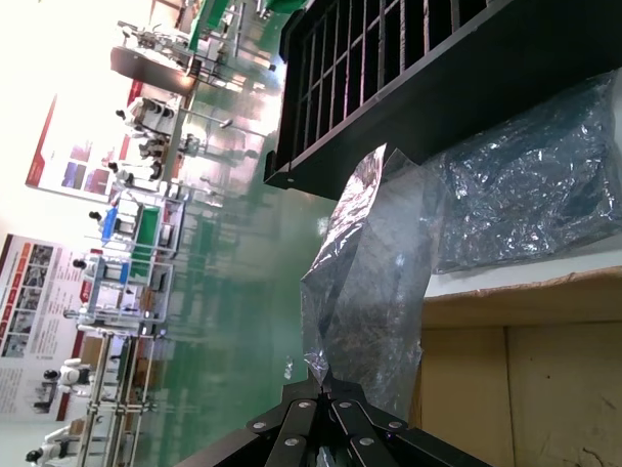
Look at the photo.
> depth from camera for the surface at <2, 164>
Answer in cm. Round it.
648 centimetres.
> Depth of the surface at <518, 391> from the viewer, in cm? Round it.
I'd estimate 39 centimetres.
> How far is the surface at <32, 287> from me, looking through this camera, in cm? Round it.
Approximately 646 centimetres.
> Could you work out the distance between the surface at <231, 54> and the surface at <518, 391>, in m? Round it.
Around 6.65 metres.
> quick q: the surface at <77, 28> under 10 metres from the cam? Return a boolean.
true
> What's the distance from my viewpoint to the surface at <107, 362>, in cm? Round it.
The depth is 610 centimetres.
